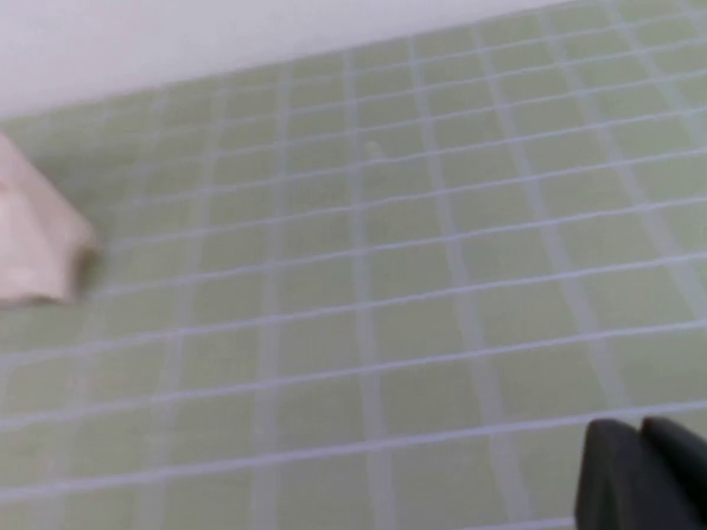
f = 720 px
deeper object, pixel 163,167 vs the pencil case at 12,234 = pixel 163,167
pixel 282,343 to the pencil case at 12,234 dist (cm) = 15
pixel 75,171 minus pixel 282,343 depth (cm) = 15
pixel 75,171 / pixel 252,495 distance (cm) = 30
